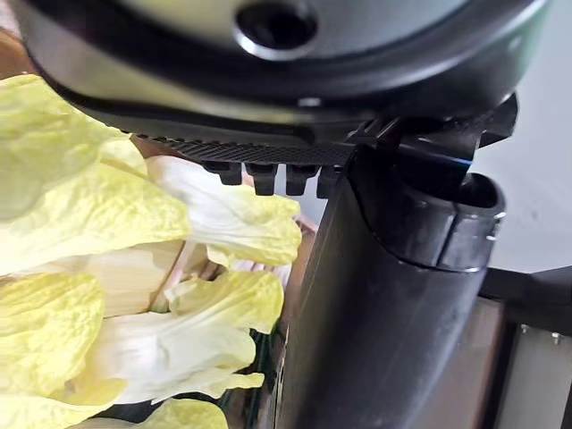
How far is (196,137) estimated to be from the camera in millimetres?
62

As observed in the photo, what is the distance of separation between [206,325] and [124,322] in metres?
0.076

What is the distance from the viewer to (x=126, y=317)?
23.9 centimetres

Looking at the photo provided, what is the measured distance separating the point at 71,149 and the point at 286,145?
13.1 cm

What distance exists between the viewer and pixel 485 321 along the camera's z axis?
1.267 ft

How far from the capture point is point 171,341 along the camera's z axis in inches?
10.26

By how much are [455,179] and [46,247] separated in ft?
0.597

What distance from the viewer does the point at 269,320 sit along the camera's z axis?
0.303 meters

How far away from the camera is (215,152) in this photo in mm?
82

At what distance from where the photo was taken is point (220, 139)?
6.2 cm

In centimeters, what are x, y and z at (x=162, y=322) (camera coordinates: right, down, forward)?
(-12.9, 8.7, 25.7)

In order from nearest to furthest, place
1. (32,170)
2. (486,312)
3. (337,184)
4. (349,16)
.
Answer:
(349,16), (337,184), (32,170), (486,312)

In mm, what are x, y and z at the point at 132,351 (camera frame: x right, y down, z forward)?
(-145, 107, 237)

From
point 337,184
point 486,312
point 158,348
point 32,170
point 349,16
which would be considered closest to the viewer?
point 349,16

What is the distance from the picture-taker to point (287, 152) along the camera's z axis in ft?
0.255

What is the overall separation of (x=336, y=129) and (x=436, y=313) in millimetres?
39

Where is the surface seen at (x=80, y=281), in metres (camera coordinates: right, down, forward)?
(-0.146, 0.034, 0.181)

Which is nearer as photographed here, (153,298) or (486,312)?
(153,298)

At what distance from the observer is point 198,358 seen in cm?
28.6

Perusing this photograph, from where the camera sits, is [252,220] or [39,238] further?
[252,220]

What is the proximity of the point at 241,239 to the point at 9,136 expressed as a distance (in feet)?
0.649

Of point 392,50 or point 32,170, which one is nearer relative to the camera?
point 392,50

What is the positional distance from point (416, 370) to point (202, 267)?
0.992 feet
